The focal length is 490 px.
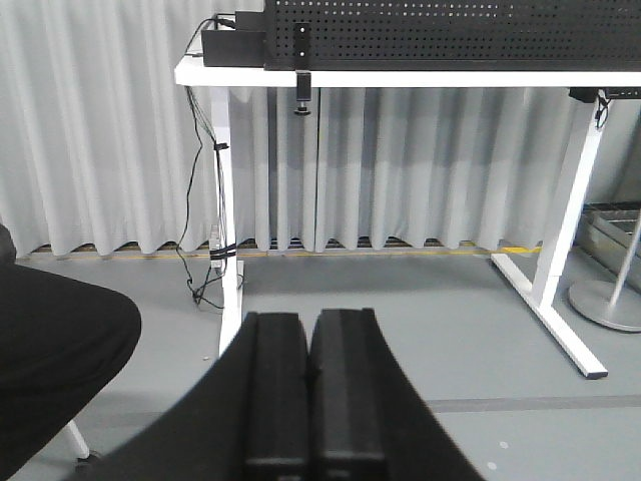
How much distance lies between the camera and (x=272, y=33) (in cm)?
98.1

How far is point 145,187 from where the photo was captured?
1825 millimetres

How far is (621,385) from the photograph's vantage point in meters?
1.38

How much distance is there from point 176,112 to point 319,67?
0.86m

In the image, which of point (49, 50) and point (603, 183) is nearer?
point (49, 50)

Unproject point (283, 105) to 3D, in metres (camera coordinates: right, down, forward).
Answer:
(-0.087, -0.393, 1.713)

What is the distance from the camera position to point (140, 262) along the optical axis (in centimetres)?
190.9

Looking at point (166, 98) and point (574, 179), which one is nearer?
point (574, 179)

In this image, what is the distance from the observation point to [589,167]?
1.43 meters

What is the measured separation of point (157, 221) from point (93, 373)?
1.23 meters

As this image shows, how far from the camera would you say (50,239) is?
1.85 m

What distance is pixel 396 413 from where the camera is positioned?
8.0 cm

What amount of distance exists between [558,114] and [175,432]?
2037 millimetres

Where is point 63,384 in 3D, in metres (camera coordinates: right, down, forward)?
(-0.349, 0.235, 0.705)

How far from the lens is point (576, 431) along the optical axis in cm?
123.0

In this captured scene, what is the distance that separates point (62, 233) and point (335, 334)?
2.00m

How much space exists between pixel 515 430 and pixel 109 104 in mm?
1603

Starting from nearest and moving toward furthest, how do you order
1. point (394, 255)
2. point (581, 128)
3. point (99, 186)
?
point (581, 128) < point (99, 186) < point (394, 255)

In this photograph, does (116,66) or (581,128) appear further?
(116,66)

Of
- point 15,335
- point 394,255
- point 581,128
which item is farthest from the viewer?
point 394,255

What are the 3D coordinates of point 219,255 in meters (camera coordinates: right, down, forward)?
(-0.260, 0.106, 1.433)

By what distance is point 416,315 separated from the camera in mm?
1652

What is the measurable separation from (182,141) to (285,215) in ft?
1.54
